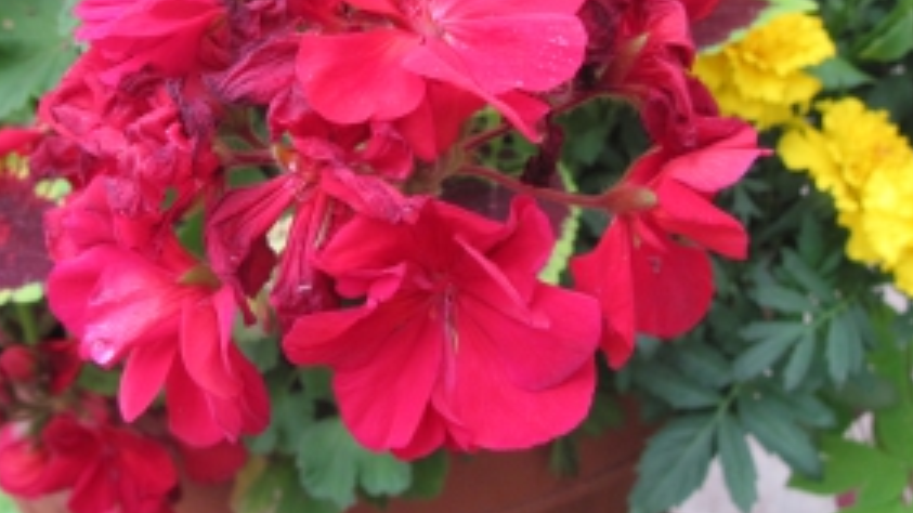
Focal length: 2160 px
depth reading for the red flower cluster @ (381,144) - 13.5 inches
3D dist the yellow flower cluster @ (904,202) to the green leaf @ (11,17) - 8.2 inches
